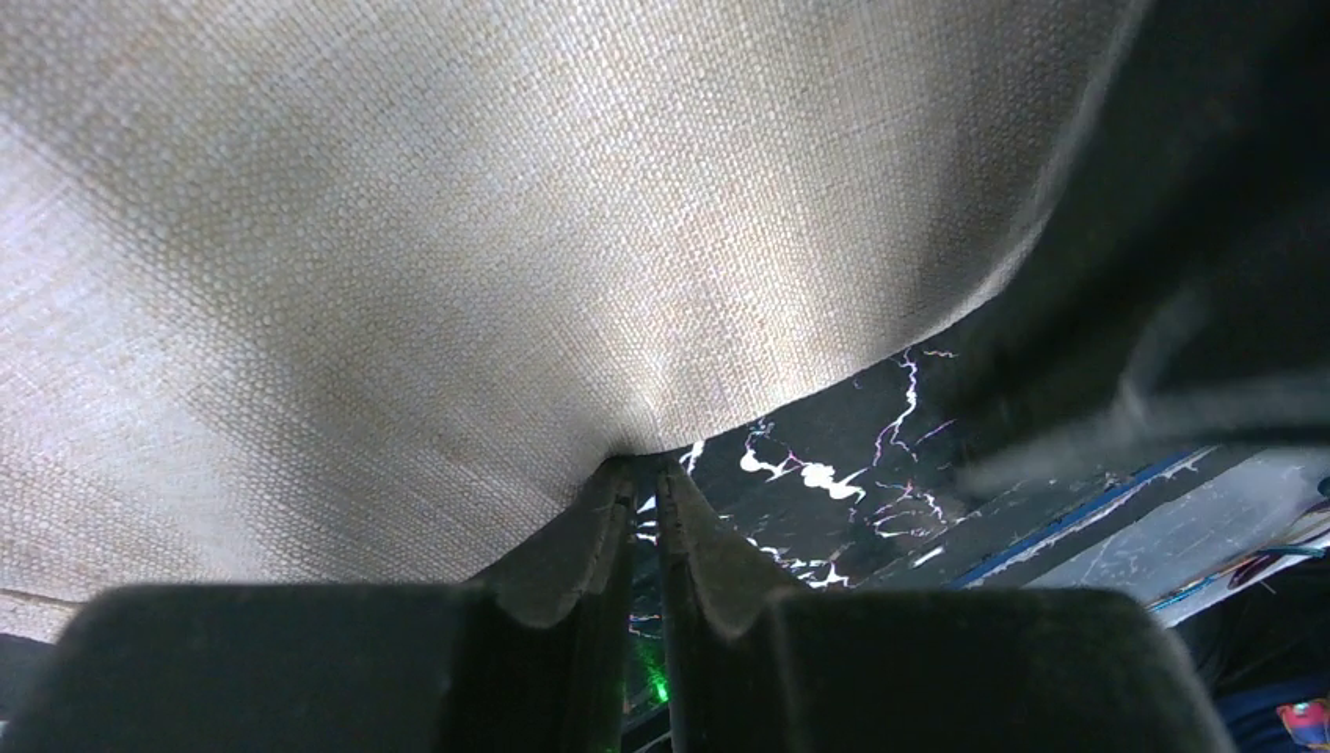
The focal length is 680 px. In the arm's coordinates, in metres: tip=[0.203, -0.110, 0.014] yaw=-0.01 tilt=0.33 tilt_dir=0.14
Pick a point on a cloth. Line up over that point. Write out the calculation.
Cloth: pixel (441, 247)
Spot straight below the gripper: (641, 463)
Gap right in the picture ≈ -0.030 m
Gap up in the picture ≈ 0.065 m
Picture right, in the arm's axes = (cos(yaw), sin(yaw)) = (cos(-0.01), sin(-0.01)) = (1.000, -0.010)
Picture up, in the arm's axes = (-sin(yaw), cos(yaw)) = (0.010, 1.000)
Move = gap right × picture right + gap up × picture up = -0.030 × (1.000, -0.010) + 0.065 × (0.010, 1.000) = (-0.029, 0.065) m
New position = tip + move = (0.203, -0.110) + (-0.029, 0.065) = (0.174, -0.045) m
Distance to move = √((-0.029)² + 0.065²) = 0.071 m
Lined up to begin with (within 0.02 m)? 0.071 ≥ 0.02, so no
